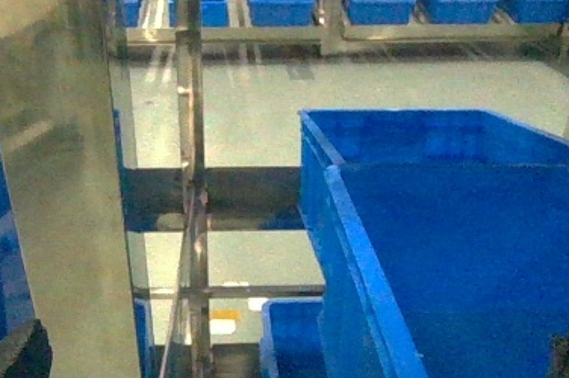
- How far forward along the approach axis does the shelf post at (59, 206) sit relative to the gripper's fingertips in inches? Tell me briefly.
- Roughly 3.6 inches ahead of the tips.
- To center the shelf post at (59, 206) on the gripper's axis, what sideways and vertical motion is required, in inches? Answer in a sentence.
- You'd move 2.7 inches to the left and 1.1 inches down.
